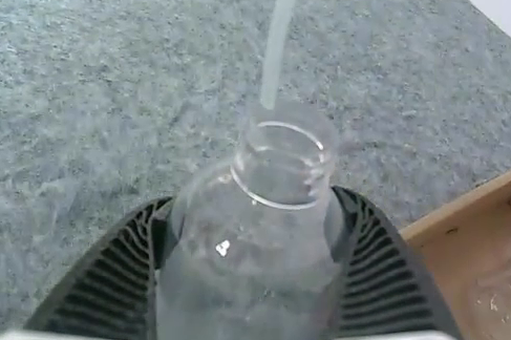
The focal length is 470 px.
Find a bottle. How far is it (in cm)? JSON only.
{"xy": [256, 252], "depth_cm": 12.1}
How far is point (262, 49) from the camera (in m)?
0.326
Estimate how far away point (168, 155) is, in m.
0.249
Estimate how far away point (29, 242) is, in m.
0.202
